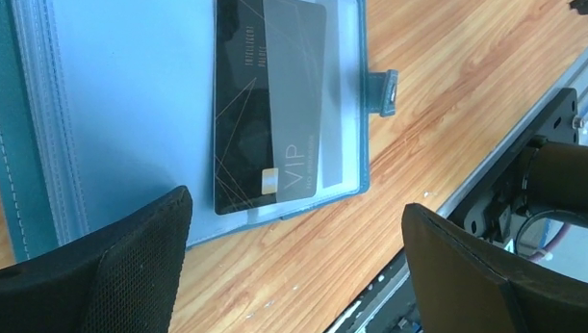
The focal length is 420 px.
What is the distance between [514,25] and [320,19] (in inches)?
7.83

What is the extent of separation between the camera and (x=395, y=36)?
8.81 inches

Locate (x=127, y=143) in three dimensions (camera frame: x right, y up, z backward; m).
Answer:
(-0.054, 0.007, -0.136)

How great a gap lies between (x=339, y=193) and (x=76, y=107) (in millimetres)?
123

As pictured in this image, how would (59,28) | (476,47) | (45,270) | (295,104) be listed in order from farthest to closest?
(476,47) > (295,104) > (59,28) > (45,270)

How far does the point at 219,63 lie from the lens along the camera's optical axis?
0.498 feet

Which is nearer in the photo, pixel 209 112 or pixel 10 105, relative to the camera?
pixel 10 105

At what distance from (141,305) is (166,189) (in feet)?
0.17

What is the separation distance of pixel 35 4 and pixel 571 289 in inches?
5.68

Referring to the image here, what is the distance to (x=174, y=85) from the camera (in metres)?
0.14

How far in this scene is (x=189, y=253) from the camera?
0.17 m

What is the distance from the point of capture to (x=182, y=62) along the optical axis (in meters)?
0.14

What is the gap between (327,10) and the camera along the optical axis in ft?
0.59

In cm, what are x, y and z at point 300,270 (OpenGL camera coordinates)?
(0.3, -5.3, -21.3)

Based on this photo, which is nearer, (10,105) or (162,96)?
(10,105)

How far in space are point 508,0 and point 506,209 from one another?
157 mm

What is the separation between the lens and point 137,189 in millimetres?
141

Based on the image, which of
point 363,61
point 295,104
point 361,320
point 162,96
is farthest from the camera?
point 361,320

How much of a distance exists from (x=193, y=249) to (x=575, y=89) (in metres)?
0.38

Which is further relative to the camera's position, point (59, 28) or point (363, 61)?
point (363, 61)

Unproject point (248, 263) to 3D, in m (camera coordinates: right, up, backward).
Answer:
(-0.021, -0.044, -0.192)

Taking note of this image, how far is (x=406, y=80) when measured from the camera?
23.6 cm

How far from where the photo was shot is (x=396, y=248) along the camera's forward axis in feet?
0.85
